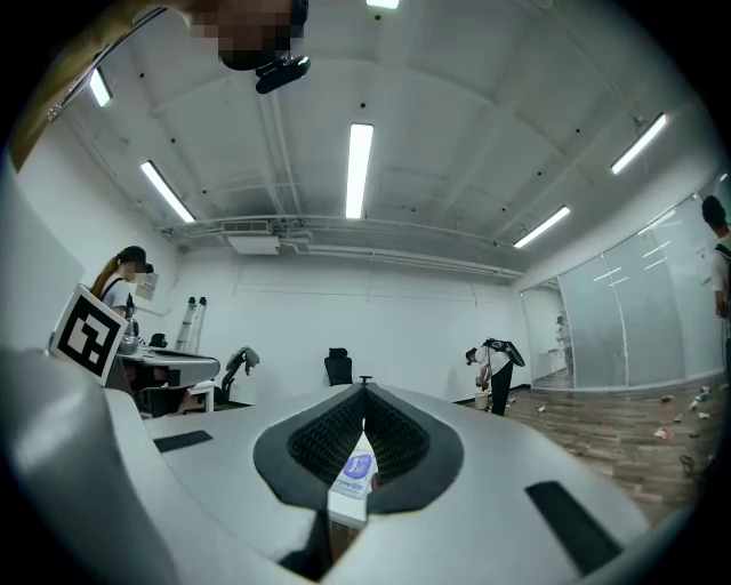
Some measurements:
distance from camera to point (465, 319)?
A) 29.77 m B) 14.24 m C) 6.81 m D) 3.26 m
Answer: D) 3.26 m
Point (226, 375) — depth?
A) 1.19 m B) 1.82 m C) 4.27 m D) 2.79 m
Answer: B) 1.82 m
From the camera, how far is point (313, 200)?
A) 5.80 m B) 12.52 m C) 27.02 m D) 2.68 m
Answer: D) 2.68 m
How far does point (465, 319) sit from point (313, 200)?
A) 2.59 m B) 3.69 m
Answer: B) 3.69 m
